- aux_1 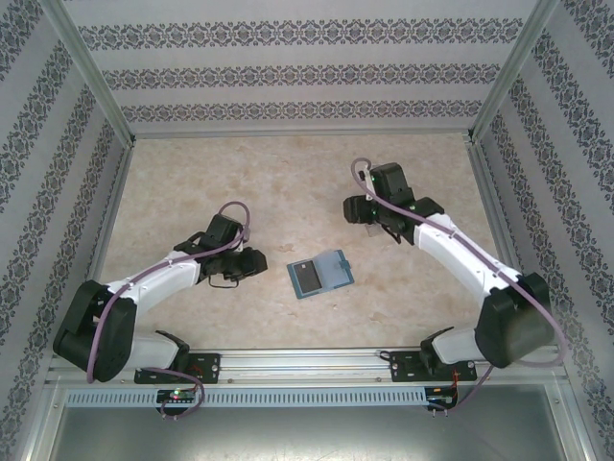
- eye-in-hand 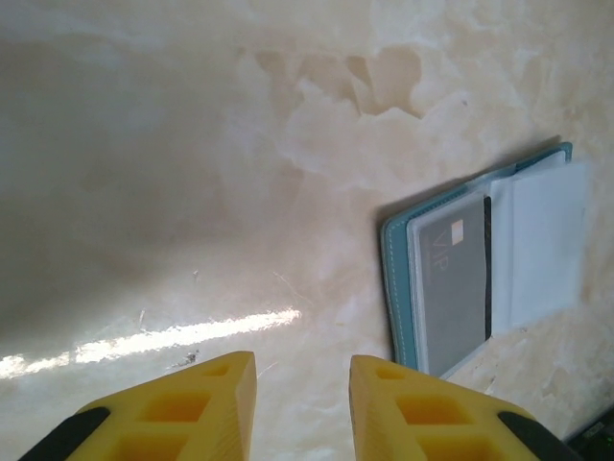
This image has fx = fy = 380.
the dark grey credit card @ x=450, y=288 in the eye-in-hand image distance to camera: 18.4 cm
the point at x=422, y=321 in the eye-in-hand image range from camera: 17.7 cm
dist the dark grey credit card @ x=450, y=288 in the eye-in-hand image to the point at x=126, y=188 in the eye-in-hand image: 15.0 cm
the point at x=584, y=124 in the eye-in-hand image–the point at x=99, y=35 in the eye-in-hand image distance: 28.3 cm
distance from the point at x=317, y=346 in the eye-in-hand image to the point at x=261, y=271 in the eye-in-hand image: 4.6 cm
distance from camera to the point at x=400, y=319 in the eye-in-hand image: 17.2 cm
